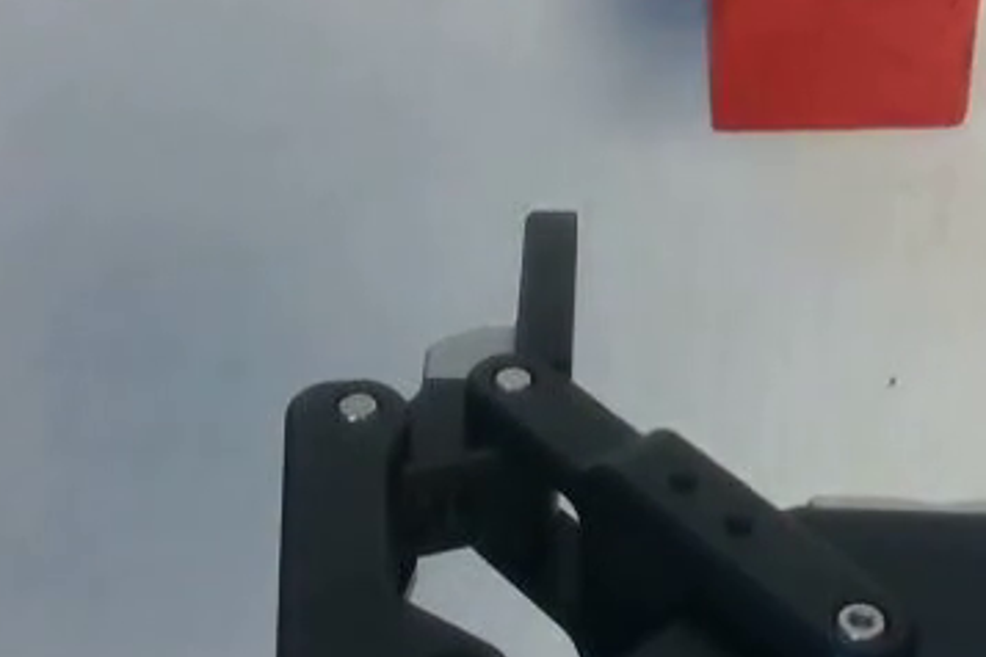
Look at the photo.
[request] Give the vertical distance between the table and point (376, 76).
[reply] Relative to the table, the height of point (376, 76) is 0.0 inches.
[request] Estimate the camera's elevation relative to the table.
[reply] The lens's height over the table is 13.6 inches.
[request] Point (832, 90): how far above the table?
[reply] Measured up from the table, point (832, 90) is at 2.0 inches.
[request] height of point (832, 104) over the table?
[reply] Measured up from the table, point (832, 104) is at 2.0 inches.
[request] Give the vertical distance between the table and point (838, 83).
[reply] Point (838, 83) is 2.0 inches above the table.
